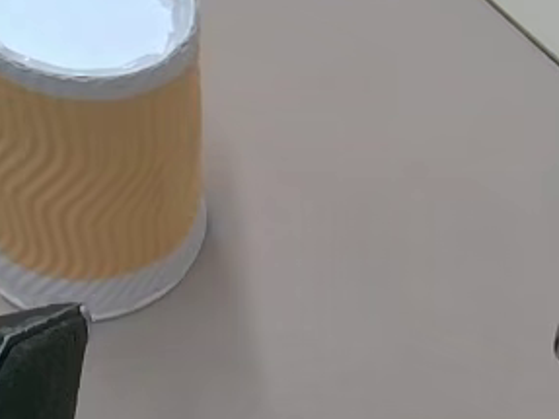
Can you measure the surface at <191, 34> to the surface at <84, 139>? Measure in cm. Round it. Number only. Answer: 4
Which has the larger distance to the camera, the surface at <521, 160> or the surface at <191, 34>? Answer: surface at <521, 160>
How far back from the lens is the surface at <347, 88>? Measure in cm. Round it. Number only. Answer: 33
